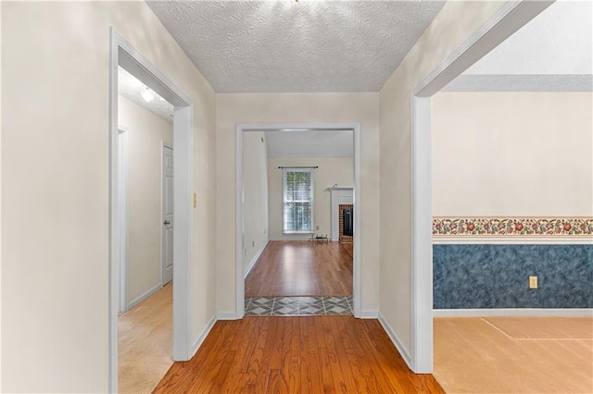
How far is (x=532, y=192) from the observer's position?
3.27 meters

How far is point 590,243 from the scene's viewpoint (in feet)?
10.7

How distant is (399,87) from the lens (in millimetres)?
2623

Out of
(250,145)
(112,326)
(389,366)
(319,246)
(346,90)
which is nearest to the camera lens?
(112,326)

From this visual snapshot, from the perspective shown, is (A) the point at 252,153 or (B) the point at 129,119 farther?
(A) the point at 252,153

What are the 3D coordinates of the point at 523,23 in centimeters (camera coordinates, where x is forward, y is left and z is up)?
(133, -99, 76)

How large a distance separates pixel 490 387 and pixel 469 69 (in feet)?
8.52

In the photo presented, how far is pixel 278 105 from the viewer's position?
10.8 ft

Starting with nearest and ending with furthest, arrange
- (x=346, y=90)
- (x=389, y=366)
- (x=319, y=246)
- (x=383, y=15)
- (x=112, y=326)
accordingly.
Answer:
(x=112, y=326)
(x=383, y=15)
(x=389, y=366)
(x=346, y=90)
(x=319, y=246)

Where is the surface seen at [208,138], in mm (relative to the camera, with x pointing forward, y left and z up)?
(3006, 861, 579)

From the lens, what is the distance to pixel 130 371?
2234 millimetres

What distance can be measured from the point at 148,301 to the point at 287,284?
1.86 meters

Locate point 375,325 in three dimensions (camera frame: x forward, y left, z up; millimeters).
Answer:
(3070, -796, -1289)

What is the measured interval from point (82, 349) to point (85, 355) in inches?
1.6

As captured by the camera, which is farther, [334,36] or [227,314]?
[227,314]

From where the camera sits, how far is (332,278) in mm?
4855

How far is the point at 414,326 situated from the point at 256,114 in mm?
2491

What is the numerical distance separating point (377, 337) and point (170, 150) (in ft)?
12.3

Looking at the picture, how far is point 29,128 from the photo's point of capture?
3.32 ft

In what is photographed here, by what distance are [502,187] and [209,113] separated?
10.4 feet

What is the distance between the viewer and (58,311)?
114cm

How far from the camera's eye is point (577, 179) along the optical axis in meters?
3.25

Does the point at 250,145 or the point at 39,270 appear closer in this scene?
the point at 39,270
